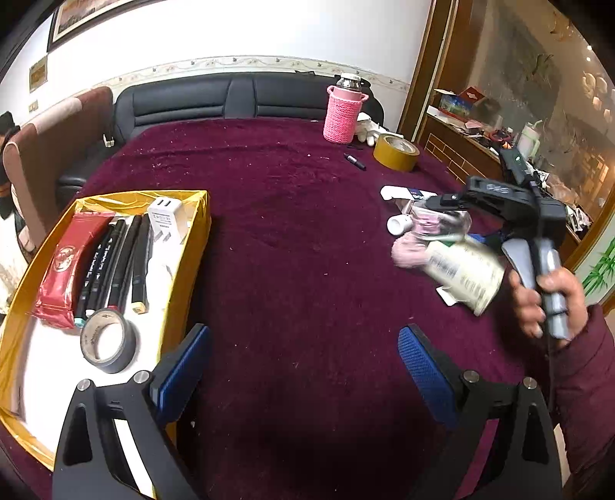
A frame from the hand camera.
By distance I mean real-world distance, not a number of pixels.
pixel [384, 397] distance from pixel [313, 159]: 43 cm
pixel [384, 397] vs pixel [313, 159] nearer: pixel [384, 397]
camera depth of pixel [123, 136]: 102 cm
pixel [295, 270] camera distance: 25 cm
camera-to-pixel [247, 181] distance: 36 cm
